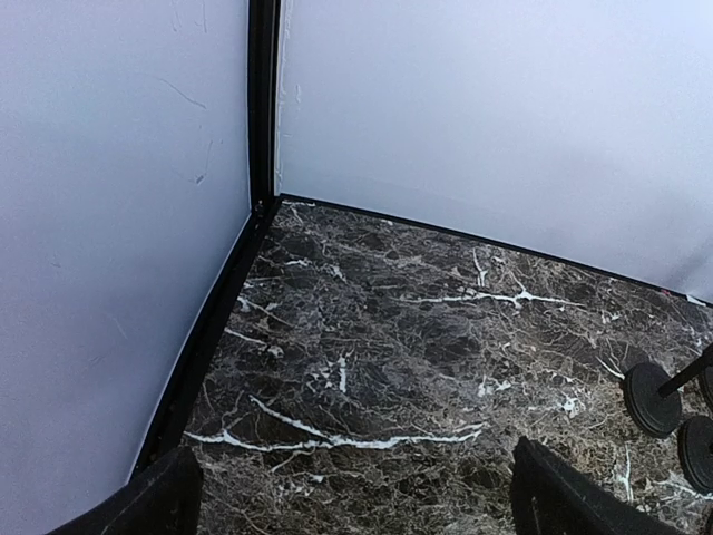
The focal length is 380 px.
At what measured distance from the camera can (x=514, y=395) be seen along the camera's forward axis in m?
0.373

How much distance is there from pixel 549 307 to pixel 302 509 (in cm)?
39.4

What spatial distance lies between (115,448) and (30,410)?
115 millimetres

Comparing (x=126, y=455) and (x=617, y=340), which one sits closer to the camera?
(x=126, y=455)

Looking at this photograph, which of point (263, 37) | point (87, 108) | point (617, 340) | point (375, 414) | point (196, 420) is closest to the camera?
point (87, 108)

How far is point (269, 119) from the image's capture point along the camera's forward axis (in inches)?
18.44

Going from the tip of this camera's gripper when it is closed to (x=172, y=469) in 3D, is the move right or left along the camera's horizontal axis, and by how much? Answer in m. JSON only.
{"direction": "left", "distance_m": 0.046}

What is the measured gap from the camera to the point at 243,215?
51.9 centimetres

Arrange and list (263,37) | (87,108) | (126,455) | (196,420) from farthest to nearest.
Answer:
(263,37) > (196,420) > (126,455) > (87,108)

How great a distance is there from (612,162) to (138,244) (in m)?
0.569

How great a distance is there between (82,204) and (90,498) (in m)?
0.222

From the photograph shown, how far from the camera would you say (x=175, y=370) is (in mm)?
357

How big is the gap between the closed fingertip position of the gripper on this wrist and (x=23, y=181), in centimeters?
19.8

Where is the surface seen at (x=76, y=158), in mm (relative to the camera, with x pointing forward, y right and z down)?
(179, -158, -65)

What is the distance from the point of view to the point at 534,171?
1.543 ft

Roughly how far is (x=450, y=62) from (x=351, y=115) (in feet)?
0.473

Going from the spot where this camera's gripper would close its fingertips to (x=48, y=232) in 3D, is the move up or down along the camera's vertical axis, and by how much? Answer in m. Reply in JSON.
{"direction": "up", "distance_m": 0.075}

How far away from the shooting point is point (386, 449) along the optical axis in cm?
32.3

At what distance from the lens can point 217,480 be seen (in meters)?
0.282

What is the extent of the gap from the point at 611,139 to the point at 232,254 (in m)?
0.530

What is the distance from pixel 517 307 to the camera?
0.460 metres

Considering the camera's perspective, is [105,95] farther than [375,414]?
No

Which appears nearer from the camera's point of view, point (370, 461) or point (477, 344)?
point (370, 461)

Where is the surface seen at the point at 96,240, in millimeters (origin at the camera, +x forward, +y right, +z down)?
(215, -165, -19)

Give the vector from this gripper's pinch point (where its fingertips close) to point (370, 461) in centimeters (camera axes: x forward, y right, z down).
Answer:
(22.1, 1.8, 11.8)

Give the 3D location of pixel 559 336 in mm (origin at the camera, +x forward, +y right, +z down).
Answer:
(434, 272, 85)

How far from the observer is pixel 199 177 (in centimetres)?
36.3
